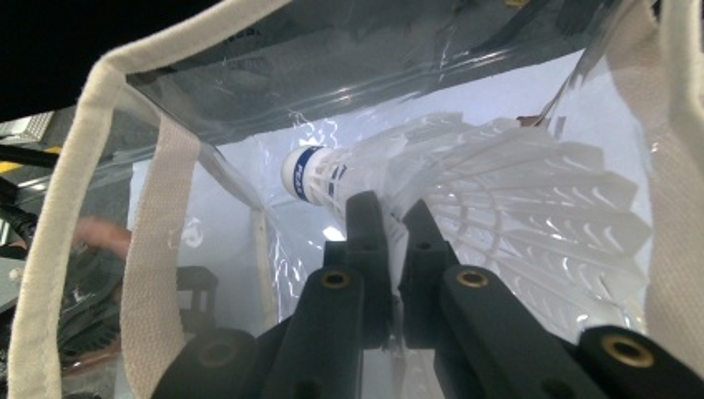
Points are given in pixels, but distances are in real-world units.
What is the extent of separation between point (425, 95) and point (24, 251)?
0.325m

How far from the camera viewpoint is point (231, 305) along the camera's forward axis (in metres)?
0.274

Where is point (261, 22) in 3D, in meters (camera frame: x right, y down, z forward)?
(-0.032, -0.063, 0.129)

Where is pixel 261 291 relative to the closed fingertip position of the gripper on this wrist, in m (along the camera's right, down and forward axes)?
(-0.076, 0.063, 0.158)

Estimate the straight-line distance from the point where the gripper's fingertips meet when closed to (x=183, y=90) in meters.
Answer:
0.104

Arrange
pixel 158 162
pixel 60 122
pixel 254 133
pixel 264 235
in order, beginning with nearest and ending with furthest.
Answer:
pixel 158 162
pixel 264 235
pixel 254 133
pixel 60 122

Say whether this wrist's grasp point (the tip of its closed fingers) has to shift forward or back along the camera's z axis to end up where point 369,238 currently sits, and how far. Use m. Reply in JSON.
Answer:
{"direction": "back", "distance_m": 0.030}

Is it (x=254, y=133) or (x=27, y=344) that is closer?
(x=27, y=344)

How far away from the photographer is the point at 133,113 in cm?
13.1

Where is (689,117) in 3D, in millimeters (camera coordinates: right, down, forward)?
(87, -21, 93)

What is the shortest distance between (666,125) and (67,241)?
18.4 centimetres

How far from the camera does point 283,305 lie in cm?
26.6

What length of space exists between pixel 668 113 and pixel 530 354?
0.094 m

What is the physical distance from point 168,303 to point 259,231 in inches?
5.47

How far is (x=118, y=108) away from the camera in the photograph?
12.2 centimetres

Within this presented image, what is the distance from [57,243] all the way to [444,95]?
0.331 m

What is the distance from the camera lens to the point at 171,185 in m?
0.158

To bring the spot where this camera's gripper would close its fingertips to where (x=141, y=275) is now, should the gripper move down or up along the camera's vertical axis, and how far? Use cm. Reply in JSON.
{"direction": "down", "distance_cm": 2.6}

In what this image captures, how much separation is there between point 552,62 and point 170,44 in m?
0.375

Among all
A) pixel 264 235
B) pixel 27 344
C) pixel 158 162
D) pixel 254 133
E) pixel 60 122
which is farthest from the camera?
pixel 60 122

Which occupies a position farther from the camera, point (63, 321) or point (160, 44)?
point (63, 321)

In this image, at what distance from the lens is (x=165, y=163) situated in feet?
0.496

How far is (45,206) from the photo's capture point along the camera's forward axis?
0.108 m

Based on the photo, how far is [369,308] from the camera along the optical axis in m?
0.078

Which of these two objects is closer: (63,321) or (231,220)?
(63,321)

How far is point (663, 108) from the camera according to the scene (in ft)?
0.344

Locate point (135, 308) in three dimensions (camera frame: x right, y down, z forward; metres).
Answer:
(-0.089, 0.045, 0.148)
